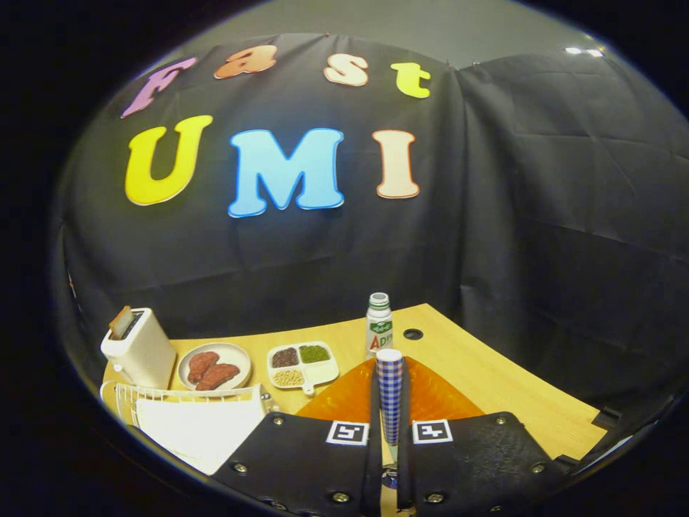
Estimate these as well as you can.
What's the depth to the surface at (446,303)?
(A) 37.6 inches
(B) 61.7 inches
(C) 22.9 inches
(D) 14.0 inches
(A)
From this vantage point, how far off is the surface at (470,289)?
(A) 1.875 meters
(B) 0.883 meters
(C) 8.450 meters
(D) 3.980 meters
(B)
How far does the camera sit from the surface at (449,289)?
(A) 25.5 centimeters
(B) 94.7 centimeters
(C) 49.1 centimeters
(B)
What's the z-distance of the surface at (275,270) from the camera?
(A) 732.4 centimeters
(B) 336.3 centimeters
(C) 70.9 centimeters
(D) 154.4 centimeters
(C)
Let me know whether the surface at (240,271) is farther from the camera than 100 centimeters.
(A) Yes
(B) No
(B)
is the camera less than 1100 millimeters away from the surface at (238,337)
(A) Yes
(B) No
(A)
